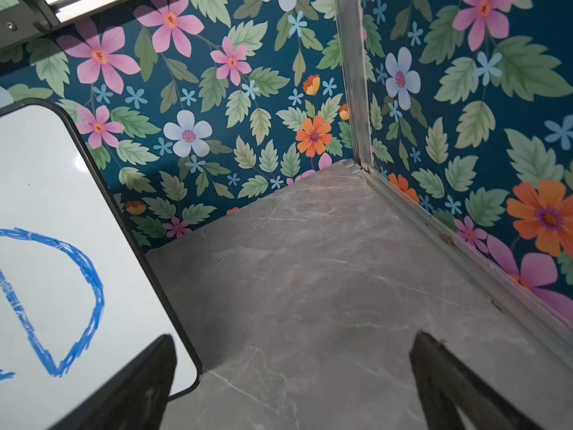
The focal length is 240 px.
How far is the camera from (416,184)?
1.507 ft

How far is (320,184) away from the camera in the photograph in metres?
0.547

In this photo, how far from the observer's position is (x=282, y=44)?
449 mm

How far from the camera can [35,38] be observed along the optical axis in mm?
354

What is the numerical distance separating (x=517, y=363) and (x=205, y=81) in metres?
0.566

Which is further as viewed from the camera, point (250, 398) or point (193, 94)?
point (193, 94)

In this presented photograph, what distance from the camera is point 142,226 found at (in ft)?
1.768

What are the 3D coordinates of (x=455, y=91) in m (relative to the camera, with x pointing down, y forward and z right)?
(-0.148, 0.307, 0.217)

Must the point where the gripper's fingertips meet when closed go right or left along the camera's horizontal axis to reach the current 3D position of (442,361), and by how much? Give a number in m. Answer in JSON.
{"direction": "right", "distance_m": 0.049}

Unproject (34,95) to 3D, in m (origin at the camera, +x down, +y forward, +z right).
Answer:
(-0.180, 0.384, -0.407)

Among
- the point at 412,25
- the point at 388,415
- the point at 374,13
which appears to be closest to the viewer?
the point at 388,415

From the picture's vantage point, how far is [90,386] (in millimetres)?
245

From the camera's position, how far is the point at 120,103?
0.421m

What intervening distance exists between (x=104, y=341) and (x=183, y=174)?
1.111 feet

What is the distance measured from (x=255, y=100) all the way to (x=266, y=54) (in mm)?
78

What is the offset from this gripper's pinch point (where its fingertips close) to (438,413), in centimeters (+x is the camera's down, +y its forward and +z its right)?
(0.8, -2.0, 4.6)

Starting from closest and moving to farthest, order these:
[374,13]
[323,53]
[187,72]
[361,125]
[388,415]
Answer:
[388,415], [374,13], [187,72], [323,53], [361,125]

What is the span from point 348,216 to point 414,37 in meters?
0.269

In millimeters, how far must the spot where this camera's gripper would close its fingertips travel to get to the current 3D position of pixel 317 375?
233

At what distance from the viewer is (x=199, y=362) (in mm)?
265

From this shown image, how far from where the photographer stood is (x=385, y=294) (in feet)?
1.085

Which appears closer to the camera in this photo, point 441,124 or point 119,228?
point 119,228

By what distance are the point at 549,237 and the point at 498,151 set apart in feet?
0.337

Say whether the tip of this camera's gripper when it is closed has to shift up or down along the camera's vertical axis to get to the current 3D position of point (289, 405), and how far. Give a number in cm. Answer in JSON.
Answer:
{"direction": "down", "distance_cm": 15.1}

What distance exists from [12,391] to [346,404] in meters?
0.326

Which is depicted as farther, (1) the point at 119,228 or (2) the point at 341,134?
(2) the point at 341,134

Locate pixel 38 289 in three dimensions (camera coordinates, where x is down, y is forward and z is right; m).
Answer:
(0.063, 0.222, -0.229)
